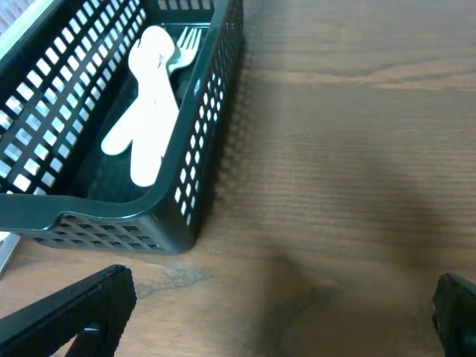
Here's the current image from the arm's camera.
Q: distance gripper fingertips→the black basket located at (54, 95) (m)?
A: The Euclidean distance from the gripper fingertips to the black basket located at (54, 95) is 0.227 m.
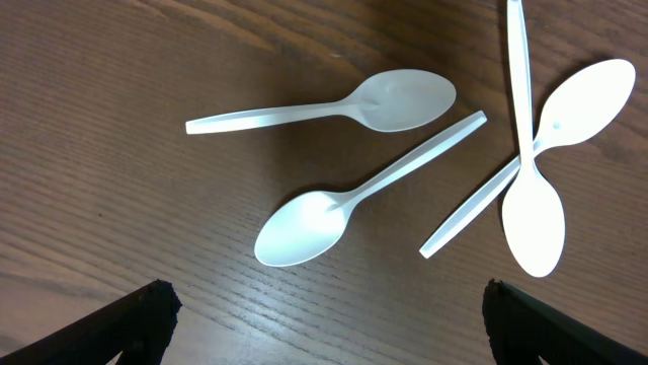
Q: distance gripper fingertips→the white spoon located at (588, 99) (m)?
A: The Euclidean distance from the gripper fingertips to the white spoon located at (588, 99) is 0.213 m.
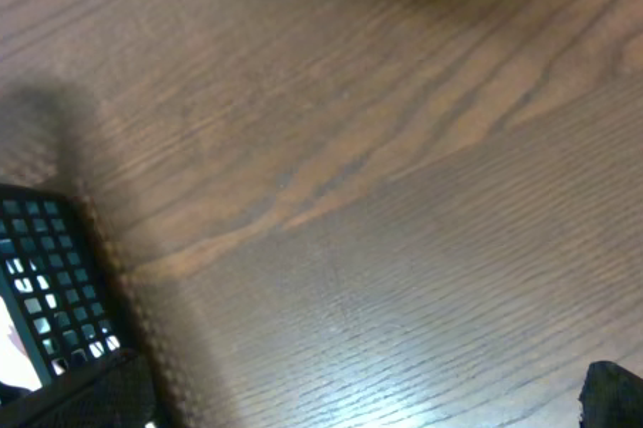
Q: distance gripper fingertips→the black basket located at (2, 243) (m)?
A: The Euclidean distance from the gripper fingertips to the black basket located at (2, 243) is 0.256 m.
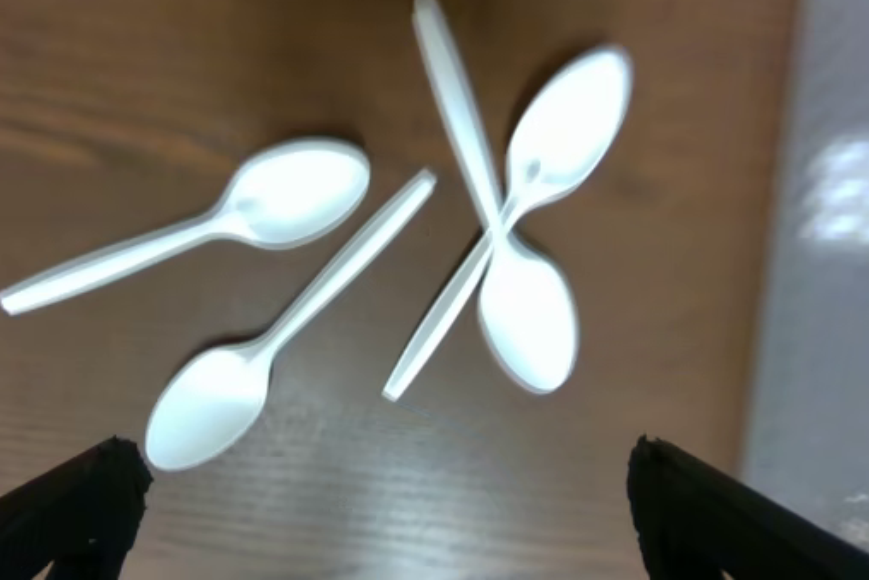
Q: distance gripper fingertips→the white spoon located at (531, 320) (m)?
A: The Euclidean distance from the gripper fingertips to the white spoon located at (531, 320) is 0.164 m.
